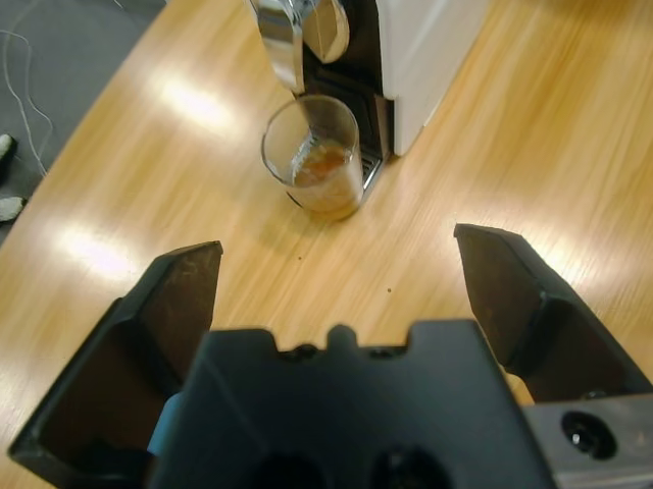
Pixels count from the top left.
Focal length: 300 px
Query: Please compute the straight-line distance between the chrome spout at pixel (303,30) and the surface at (639,320). In inches, please. Roughly is fine.
Result: 13
Query: From the camera, how far is the chrome spout at pixel (303,30)? In inches, please. Roughly is fine.
Result: 6
Query: Is the surface at (377,288) nearer to the point the photo was taken from than the surface at (68,211)? Write 1 for yes and 0 for no.
Result: 1
Query: Is the surface at (219,154) or is the surface at (639,320) the farther one from the camera?
Result: surface at (219,154)
Query: In this picture, how far from the camera is the surface at (612,142)? In inches, please. Roughly is fine.
Result: 11
Query: What is the direct line distance between the surface at (433,142) and the surface at (612,142)? In inches, please. Roughly is fine.
Result: 7
Query: Estimate how far from the lens the surface at (221,97) is. In inches, please. Roughly is fine.
Result: 15
